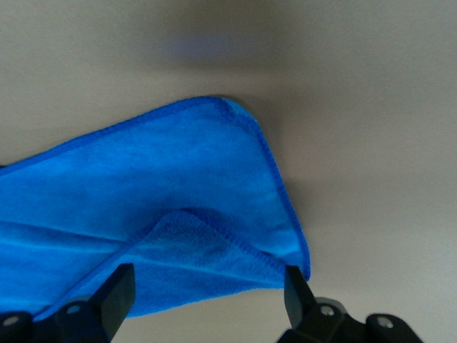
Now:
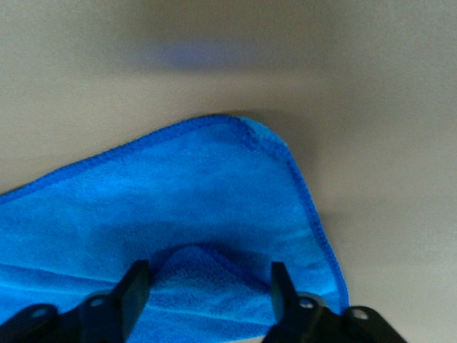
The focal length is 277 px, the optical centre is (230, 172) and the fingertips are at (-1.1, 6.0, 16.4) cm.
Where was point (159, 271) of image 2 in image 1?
[152, 229]
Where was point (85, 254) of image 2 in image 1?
[91, 213]
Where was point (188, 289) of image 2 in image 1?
[177, 245]
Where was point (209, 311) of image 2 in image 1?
[194, 263]
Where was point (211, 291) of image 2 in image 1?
[196, 244]
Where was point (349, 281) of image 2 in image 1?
[309, 241]
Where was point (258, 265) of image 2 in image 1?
[236, 226]
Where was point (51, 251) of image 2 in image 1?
[62, 211]
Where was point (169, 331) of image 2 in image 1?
[158, 291]
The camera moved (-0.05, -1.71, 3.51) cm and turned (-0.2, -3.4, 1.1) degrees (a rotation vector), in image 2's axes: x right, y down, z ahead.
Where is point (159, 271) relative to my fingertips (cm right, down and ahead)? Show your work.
Same point in image 1: (152, 229)
Lens distortion: small
Without the rotation = (152, 229) rotated by (0.2, 3.4, -1.1) degrees = (171, 228)
Shift in y = 228 - 271 = -43 px
Pixels from centre = 228 - 172 = 56 px
Depth = (focal length × move down - pixels from centre × move ahead) / shift = (277 × (-1.71) - 56 × 3.51) / (-43) = (-473.67 - 196.56) / (-43) = -670.23 / (-43) = 15.6 cm
Right of the camera = (x - centre x) × depth / focal length = (159 - 230) × 15.6 / 277 = -4.0 cm
Down from the camera = (y - centre y) × depth / focal length = (271 - 172) × 15.6 / 277 = 5.6 cm
From the fingertips = (right, down, depth) - fingertips = (-4.0, 5.6, 15.6) - (-1.1, 6.0, 16.4) = (-2.9, -0.4, -0.8) cm
Between the fingers? maybe
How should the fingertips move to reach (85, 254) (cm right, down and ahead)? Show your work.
Same point in image 1: (91, 213)
Lens distortion: small
Without the rotation = (91, 213) rotated by (0.2, 3.4, -1.1) degrees = (112, 213)
Shift in y = 213 - 254 = -41 px
Pixels from centre = 213 - 172 = 41 px
Depth = (focal length × move down - pixels from centre × move ahead) / shift = (277 × (-1.71) - 41 × 3.51) / (-41) = (-473.67 - 143.91) / (-41) = -617.58 / (-41) = 15.1 cm
Right of the camera = (x - centre x) × depth / focal length = (85 - 230) × 15.1 / 277 = -7.9 cm
Down from the camera = (y - centre y) × depth / focal length = (254 - 172) × 15.1 / 277 = 4.5 cm
From the fingertips = (right, down, depth) - fingertips = (-7.9, 4.5, 15.1) - (-1.1, 6.0, 16.4) = (-6.8, -1.5, -1.3) cm
Between the fingers? no
